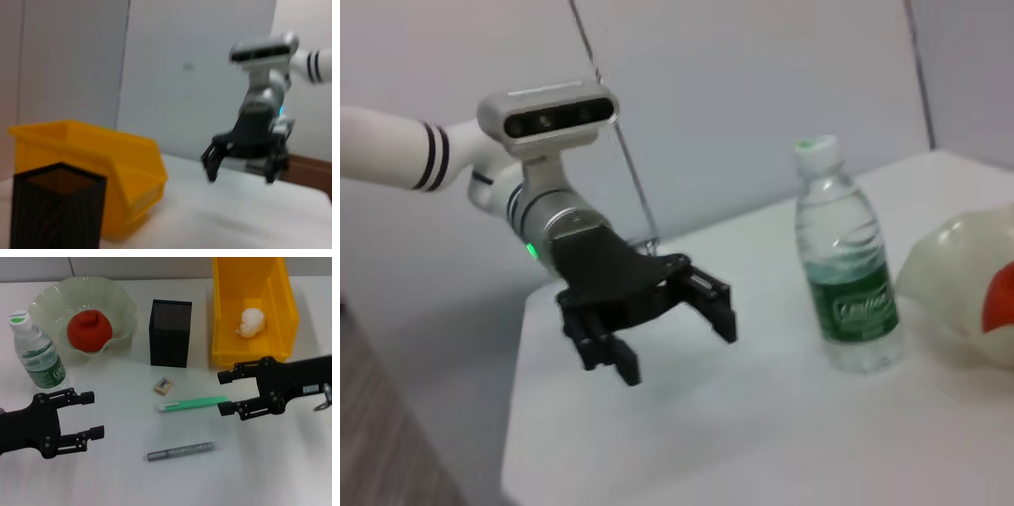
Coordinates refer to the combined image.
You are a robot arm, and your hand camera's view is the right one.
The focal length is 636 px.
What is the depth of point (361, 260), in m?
0.830
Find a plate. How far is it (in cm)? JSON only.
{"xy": [950, 296], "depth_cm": 49.9}
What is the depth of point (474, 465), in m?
0.973
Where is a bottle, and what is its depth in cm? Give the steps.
Pixel: (850, 268)
Opposite edges: (814, 138), (870, 372)
Apparent span = sqrt((870 - 814)^2 + (372 - 138)^2) = 241 px
Real span: about 17.8 cm
Depth = focal length * real span / apparent span = 636 * 17.8 / 241 = 47.0 cm
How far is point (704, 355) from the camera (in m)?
0.571
